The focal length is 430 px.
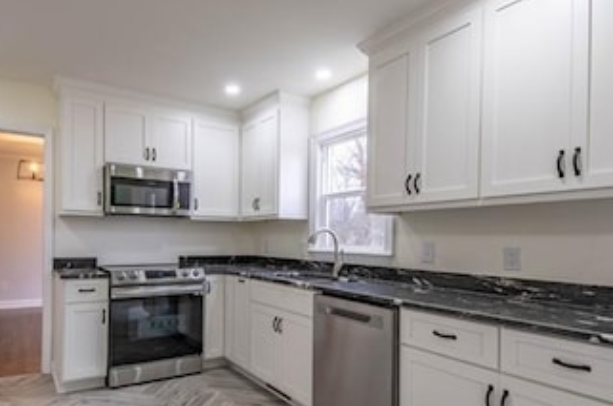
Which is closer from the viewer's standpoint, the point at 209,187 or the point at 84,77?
the point at 84,77

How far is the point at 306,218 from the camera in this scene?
4027mm

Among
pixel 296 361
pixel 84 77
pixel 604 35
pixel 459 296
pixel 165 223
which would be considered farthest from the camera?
pixel 165 223

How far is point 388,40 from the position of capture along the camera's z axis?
2.90m

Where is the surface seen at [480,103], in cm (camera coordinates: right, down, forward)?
(84, -47, 235)

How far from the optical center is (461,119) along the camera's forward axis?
244cm

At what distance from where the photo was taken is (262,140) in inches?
166

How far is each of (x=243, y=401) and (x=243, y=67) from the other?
8.46 ft

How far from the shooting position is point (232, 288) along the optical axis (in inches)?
152

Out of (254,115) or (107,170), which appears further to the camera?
(254,115)

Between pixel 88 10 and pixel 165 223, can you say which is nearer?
pixel 88 10

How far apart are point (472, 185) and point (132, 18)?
7.21 feet

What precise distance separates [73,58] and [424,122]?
2.54 meters

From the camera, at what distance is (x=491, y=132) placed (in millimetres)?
2278

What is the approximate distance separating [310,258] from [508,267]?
187 centimetres

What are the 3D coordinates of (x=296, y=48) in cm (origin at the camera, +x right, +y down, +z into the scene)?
(-10, -104, 317)

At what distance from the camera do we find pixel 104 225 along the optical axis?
12.8 ft

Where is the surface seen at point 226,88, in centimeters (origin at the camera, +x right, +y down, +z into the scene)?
(-75, -98, 394)

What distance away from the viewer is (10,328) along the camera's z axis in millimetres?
5084

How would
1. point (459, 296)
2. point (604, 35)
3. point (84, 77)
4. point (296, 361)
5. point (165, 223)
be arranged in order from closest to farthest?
point (604, 35)
point (459, 296)
point (296, 361)
point (84, 77)
point (165, 223)

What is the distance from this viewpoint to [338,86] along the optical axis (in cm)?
388

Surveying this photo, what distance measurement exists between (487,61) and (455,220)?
35.7 inches

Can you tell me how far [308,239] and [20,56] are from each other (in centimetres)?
268
